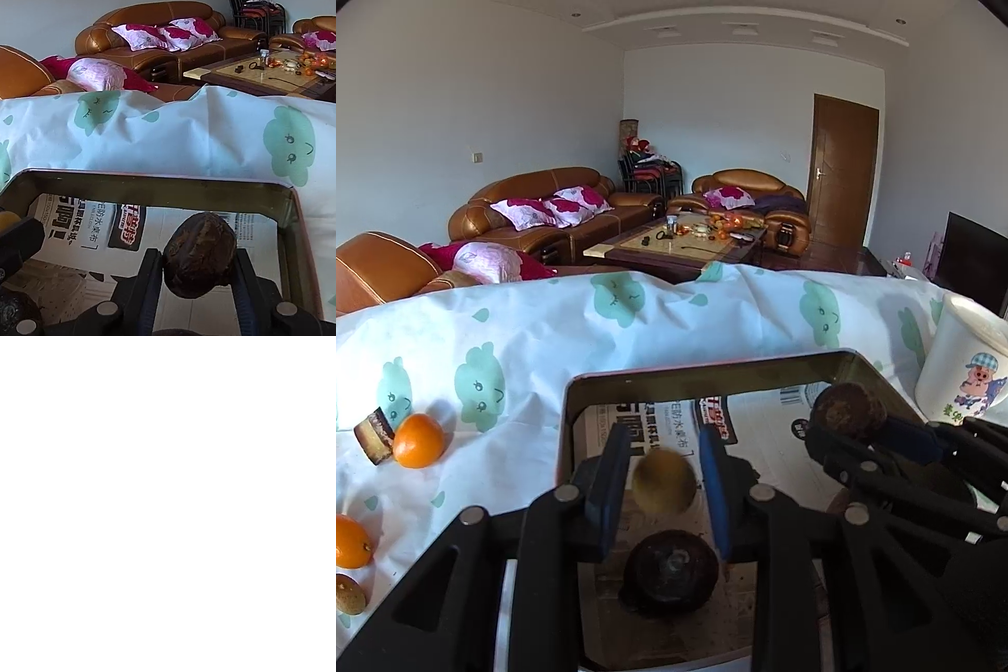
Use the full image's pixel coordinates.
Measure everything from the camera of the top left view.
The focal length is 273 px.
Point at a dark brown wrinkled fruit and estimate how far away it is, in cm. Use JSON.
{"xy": [198, 262], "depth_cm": 9.8}
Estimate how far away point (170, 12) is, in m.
2.579
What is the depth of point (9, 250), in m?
0.094
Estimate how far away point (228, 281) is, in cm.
10.4
